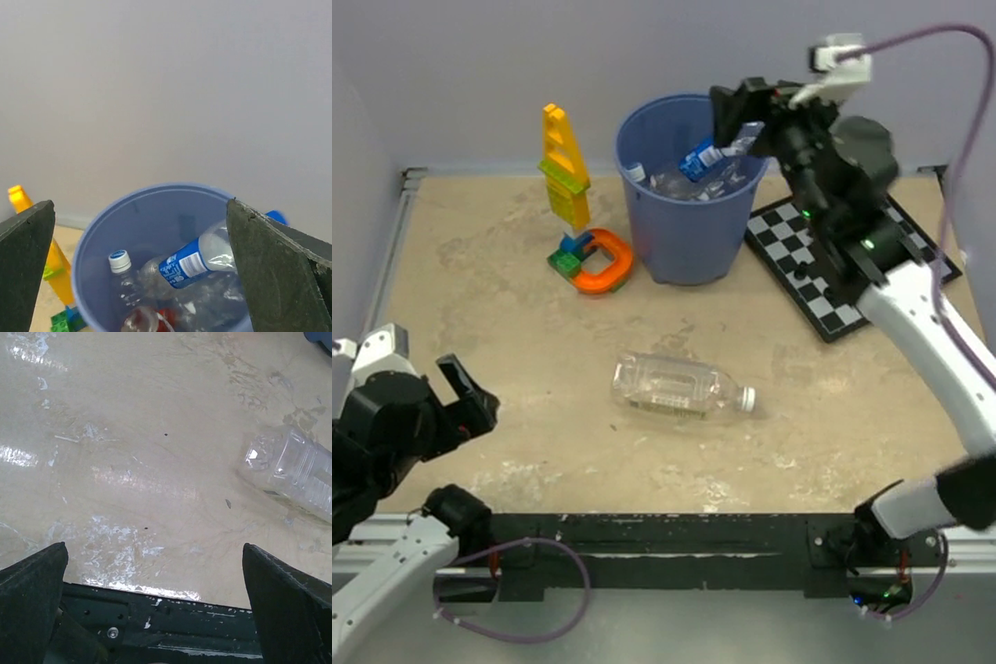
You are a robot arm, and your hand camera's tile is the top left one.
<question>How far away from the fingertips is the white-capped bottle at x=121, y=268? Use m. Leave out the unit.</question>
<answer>0.326</answer>
